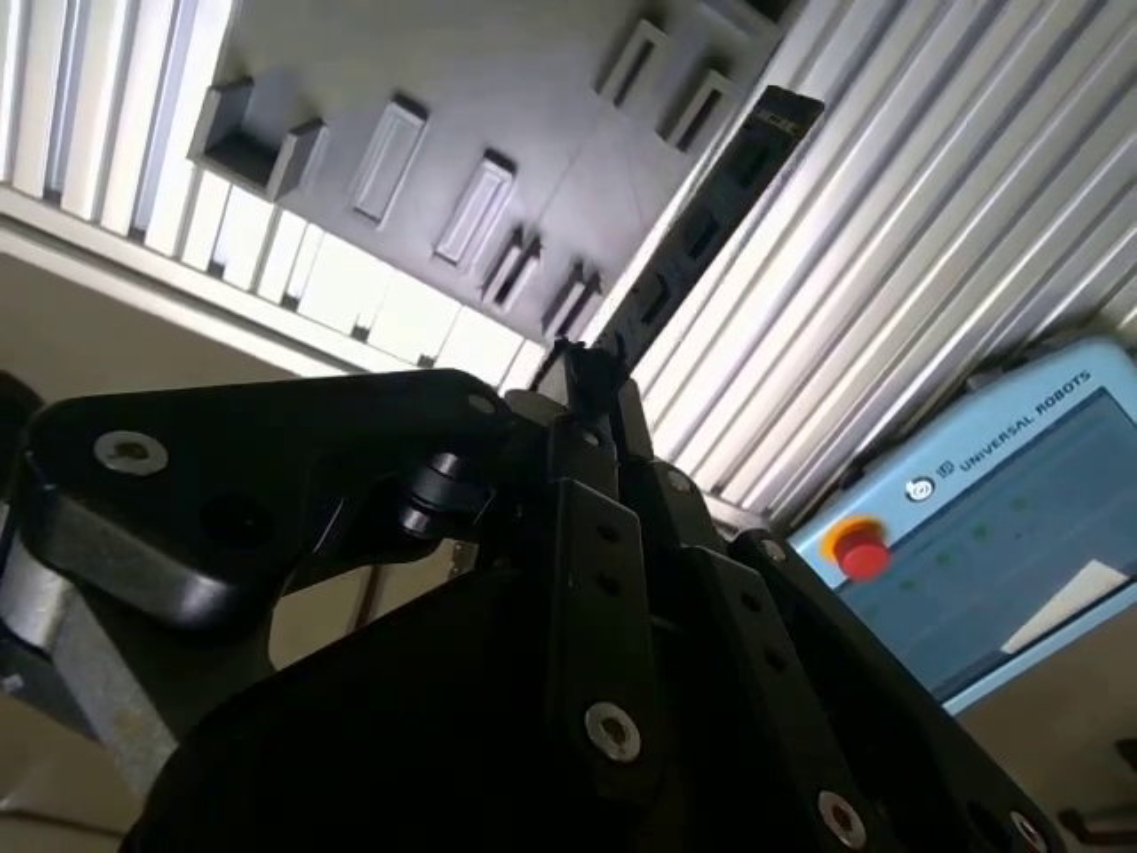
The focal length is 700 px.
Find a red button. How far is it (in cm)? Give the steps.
Location: (862, 555)
Edge pixels: (850, 530), (874, 577)
Size in the image = √((874 − 850)² + (577 − 530)²) = 53 px
Actual size ≈ 3.1 cm
Distance = focal length × actual size ÷ size in the image = 700 × 3.1 ÷ 53 = 40.9 cm
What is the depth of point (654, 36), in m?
0.289
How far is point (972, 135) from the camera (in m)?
0.341
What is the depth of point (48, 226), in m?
0.354
